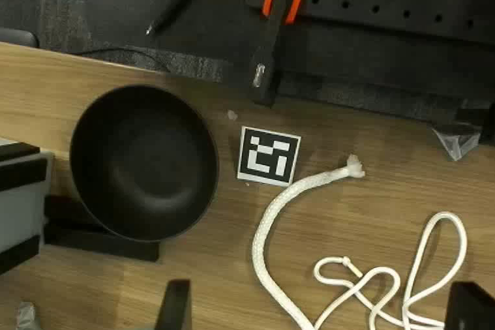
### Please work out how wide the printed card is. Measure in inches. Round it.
3 inches

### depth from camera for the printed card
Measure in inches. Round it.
21 inches

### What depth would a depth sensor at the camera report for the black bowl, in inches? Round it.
23 inches

